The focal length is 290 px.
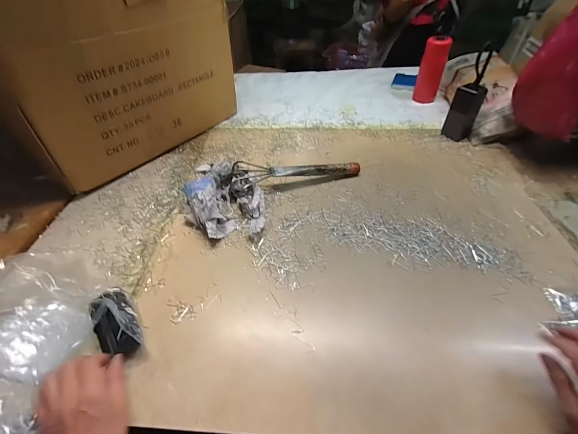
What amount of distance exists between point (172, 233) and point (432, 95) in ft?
2.88

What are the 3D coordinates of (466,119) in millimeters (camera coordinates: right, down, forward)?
(439, -243, 742)

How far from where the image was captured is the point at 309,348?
1.357 ft

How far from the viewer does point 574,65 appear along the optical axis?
0.52m

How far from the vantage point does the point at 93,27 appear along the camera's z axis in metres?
0.50

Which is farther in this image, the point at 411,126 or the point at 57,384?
the point at 411,126

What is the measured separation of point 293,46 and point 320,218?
71.71 inches

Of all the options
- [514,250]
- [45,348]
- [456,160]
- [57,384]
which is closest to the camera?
[57,384]

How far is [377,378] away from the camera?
39.3cm

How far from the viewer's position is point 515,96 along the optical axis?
661 millimetres

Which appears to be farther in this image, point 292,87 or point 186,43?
point 292,87

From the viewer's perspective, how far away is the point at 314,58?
2.16m

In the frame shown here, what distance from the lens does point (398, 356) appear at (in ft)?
1.36

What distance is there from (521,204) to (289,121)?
0.60 m

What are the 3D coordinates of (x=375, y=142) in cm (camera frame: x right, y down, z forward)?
(22.7, -19.7, 77.9)

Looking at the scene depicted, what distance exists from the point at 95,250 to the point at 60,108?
271 millimetres

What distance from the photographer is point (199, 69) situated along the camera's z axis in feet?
2.40

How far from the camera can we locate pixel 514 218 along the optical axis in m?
0.58

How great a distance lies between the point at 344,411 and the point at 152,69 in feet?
2.34

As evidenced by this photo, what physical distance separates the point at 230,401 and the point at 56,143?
563 mm

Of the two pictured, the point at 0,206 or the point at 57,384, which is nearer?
the point at 57,384

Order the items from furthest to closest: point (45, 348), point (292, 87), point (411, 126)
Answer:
point (292, 87)
point (411, 126)
point (45, 348)

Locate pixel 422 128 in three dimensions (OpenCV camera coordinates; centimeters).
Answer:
(36.7, -24.4, 81.9)
